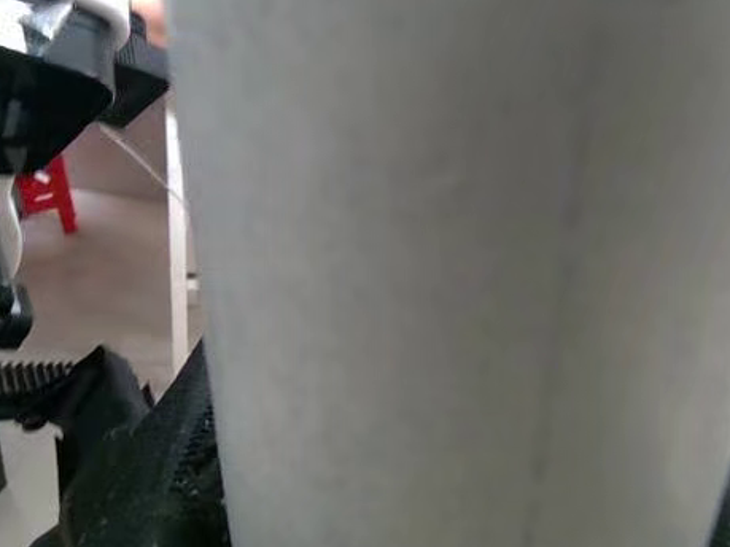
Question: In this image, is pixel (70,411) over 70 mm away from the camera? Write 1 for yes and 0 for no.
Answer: 1

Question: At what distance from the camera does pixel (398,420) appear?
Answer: 57 mm

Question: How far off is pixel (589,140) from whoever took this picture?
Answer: 46 mm

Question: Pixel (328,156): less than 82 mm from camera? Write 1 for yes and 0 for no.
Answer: 1

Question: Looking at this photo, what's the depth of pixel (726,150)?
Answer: 48 mm

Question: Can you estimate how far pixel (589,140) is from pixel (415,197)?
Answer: 13 mm

